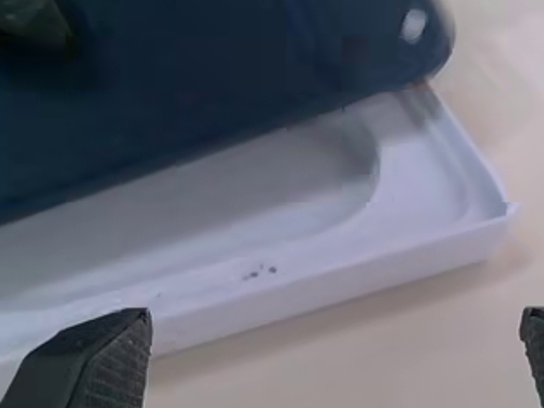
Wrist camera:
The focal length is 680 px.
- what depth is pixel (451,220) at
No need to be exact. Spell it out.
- Two hundred nine millimetres.
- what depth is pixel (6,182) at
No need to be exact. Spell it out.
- One hundred sixty-one millimetres.
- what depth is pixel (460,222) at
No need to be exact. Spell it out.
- Two hundred eight millimetres.
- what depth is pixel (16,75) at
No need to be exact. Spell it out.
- One hundred sixty-eight millimetres.
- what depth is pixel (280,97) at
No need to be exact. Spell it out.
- One hundred eighty-eight millimetres.
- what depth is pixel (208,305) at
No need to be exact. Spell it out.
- One hundred seventy-six millimetres.
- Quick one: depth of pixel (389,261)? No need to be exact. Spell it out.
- One hundred ninety-one millimetres.
